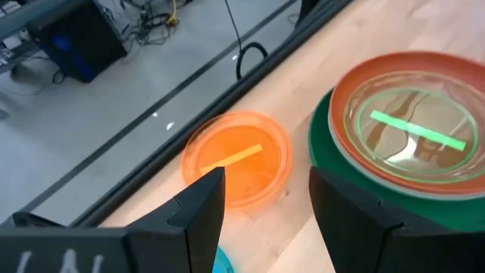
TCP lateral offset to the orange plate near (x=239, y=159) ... Left: 19 mm
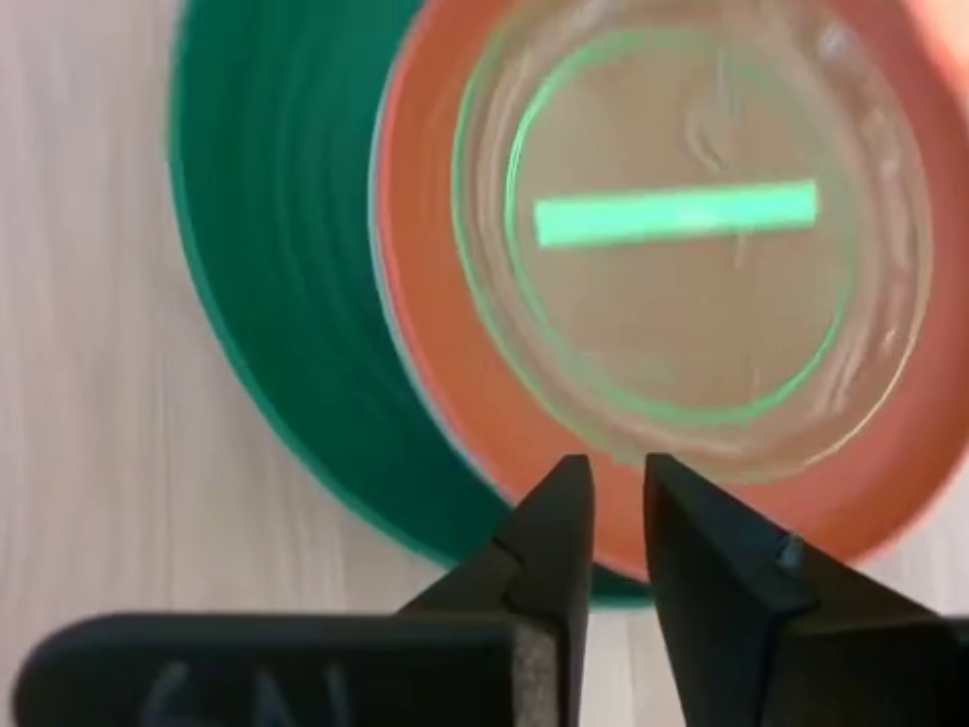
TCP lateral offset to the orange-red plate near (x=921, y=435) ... Right: 104 mm
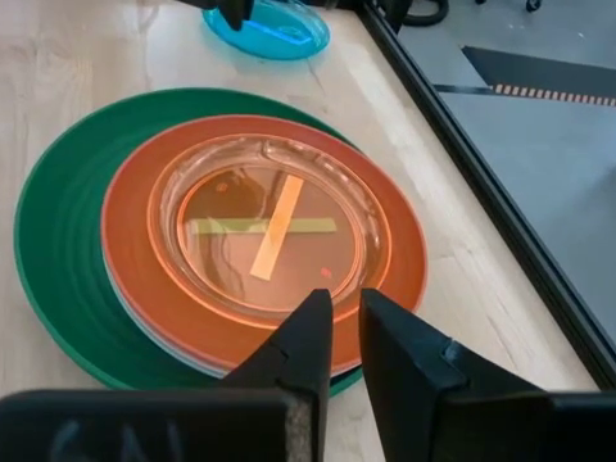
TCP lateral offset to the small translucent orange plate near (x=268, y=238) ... Left: 33 mm
